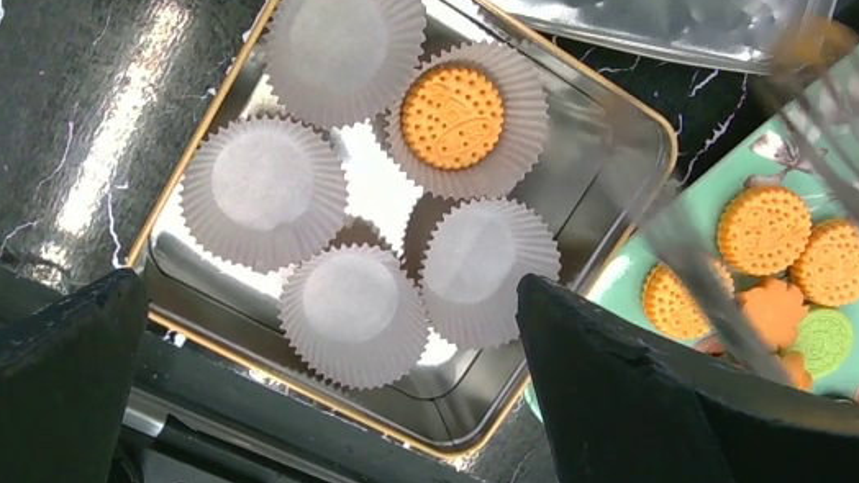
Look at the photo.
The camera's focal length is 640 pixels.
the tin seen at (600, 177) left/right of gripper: Right.
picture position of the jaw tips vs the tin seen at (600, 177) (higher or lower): Lower.
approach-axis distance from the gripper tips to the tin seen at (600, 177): 14 cm.
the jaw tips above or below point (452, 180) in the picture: Below.
